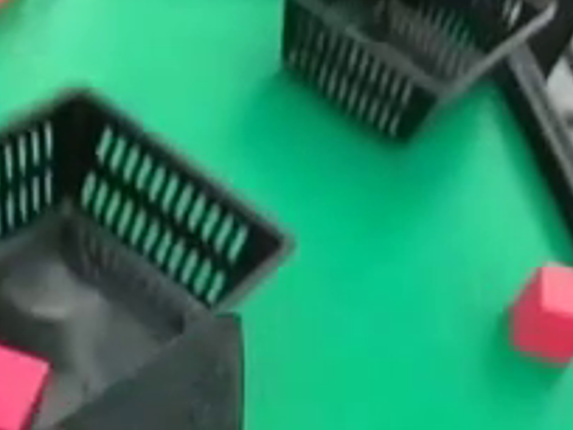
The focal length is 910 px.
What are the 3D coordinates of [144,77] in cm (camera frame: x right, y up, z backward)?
(-7.2, 7.1, -46.9)

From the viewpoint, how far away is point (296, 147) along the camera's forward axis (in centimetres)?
46.6

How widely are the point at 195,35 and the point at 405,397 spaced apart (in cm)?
24.2

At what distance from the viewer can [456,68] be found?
1.876ft

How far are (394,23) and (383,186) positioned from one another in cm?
16.5

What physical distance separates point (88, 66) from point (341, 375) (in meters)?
0.207

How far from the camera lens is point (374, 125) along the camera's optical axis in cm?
48.6

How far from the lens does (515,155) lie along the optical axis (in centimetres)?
52.1

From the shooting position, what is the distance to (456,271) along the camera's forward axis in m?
0.438

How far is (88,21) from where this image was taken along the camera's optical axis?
0.488 metres

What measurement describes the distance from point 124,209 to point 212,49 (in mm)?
159

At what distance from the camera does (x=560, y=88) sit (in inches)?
91.12

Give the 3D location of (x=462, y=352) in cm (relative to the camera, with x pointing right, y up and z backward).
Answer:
(7.9, -6.1, -40.2)

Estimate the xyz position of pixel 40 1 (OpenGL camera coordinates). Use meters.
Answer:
(-0.130, 0.114, -0.487)

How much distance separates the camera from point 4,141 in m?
0.338

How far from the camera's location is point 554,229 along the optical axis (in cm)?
48.4
